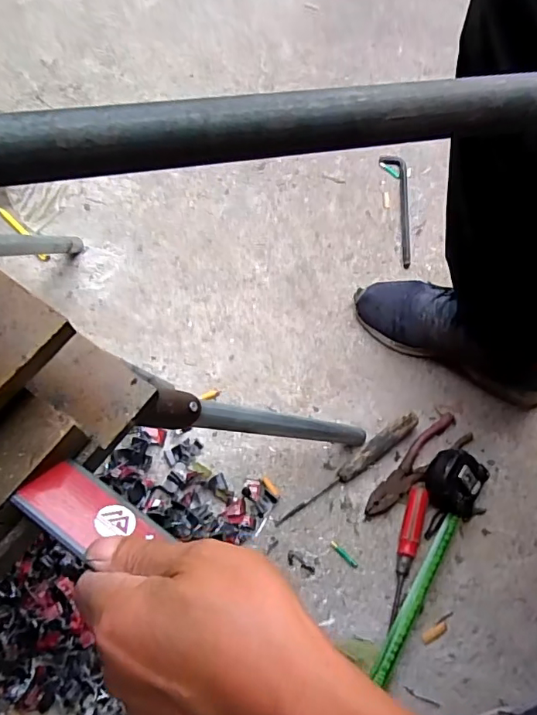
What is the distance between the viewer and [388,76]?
954 mm

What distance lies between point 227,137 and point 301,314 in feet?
1.949

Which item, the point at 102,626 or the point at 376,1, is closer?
the point at 102,626

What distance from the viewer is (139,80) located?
2.977 feet

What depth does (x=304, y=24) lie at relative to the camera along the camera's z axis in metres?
1.015

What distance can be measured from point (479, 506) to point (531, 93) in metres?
0.564

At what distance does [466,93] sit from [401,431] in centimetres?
51.2

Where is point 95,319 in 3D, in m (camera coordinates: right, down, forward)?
(-0.255, -0.055, 0.751)

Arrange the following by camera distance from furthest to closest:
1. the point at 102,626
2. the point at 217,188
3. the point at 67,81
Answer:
1. the point at 67,81
2. the point at 217,188
3. the point at 102,626

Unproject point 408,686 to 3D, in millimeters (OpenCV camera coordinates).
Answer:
(156, 367, 551)

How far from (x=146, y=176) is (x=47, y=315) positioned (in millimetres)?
611

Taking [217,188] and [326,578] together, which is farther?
[217,188]

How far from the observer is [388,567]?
60.4 centimetres

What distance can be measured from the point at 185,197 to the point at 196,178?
0.037 meters

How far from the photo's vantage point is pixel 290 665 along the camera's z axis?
19.6cm

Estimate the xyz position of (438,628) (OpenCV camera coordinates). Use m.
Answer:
(0.199, 0.317, 0.581)

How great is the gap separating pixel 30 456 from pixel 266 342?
0.466m

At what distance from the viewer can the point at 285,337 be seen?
2.388 feet

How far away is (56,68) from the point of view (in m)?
0.964

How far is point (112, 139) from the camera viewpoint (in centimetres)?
15.5

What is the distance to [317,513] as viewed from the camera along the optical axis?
25.03 inches

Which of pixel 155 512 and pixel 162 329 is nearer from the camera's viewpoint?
pixel 155 512

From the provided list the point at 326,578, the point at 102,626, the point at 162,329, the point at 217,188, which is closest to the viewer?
the point at 102,626
